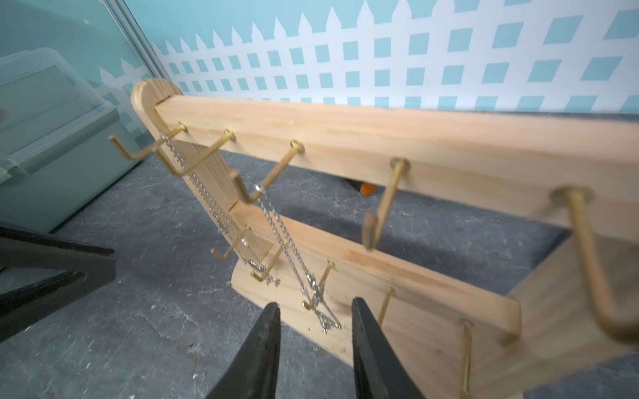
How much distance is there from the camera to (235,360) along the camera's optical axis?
0.068 m

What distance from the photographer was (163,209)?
0.372m

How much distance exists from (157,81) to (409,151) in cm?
14.7

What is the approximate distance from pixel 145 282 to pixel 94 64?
23.93 inches

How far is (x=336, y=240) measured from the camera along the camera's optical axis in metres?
0.156

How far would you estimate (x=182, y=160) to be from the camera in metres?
0.154

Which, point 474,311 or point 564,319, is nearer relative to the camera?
point 564,319

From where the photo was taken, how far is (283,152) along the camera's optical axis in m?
0.100

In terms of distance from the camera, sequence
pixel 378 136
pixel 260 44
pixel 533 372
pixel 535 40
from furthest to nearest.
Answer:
pixel 260 44, pixel 535 40, pixel 533 372, pixel 378 136

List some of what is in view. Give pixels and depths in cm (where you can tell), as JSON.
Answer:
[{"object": "necklace", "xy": [280, 228]}, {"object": "upper-bar peg", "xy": [282, 167]}, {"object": "jewelry display stand", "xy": [345, 127], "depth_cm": 7.8}]

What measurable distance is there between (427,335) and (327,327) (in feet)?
0.263

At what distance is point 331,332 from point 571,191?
0.619 feet

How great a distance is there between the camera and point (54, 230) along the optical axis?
39.4 centimetres

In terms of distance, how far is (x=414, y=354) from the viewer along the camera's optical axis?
0.564ft

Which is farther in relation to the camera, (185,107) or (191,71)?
(191,71)

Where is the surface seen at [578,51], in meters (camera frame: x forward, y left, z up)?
(0.321, -0.382, 0.190)

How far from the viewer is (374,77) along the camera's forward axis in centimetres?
45.4

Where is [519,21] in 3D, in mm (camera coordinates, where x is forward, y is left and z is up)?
(327, -301, 234)
